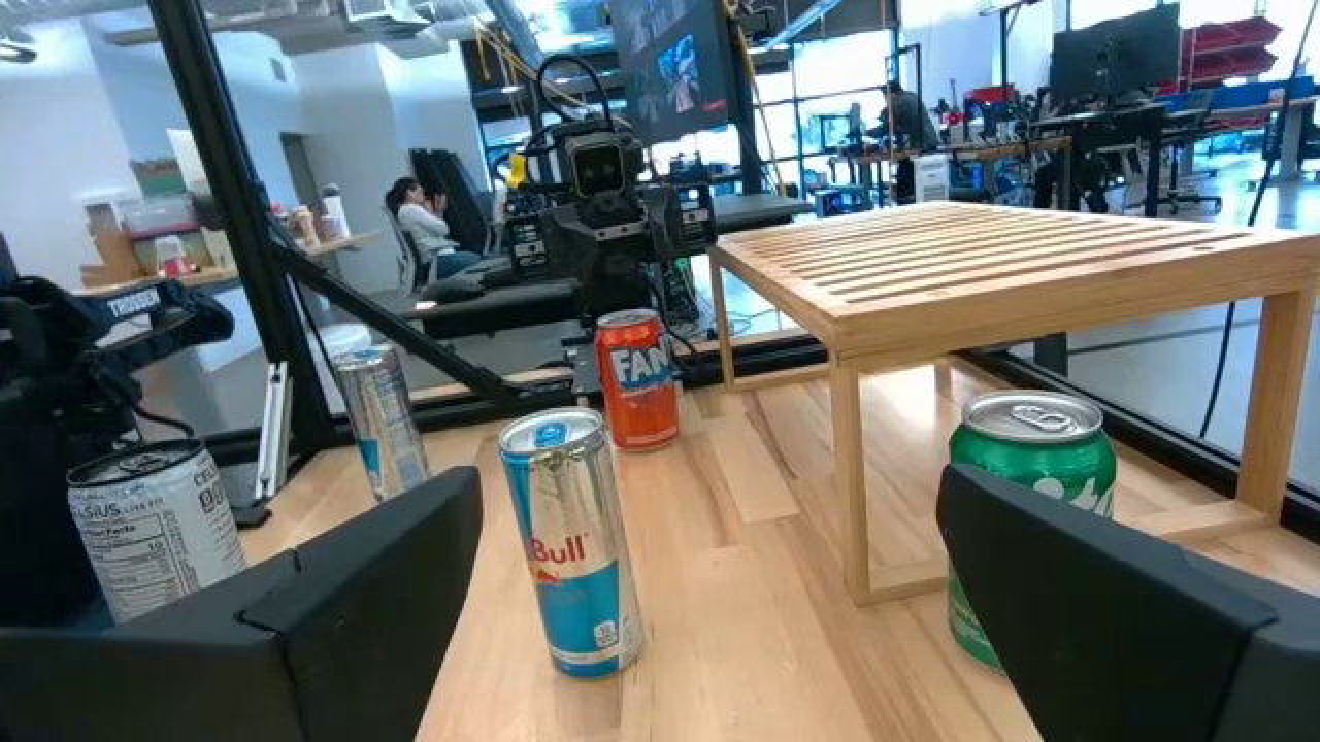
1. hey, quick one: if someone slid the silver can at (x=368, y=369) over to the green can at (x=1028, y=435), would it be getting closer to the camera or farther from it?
Closer.
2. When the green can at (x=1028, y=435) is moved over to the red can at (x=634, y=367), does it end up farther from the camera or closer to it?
Farther.
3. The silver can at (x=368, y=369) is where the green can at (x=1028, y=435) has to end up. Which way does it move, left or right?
Left.
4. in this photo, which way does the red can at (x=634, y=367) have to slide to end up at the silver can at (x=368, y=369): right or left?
Left.
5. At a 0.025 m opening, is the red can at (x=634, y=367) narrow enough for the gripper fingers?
No.
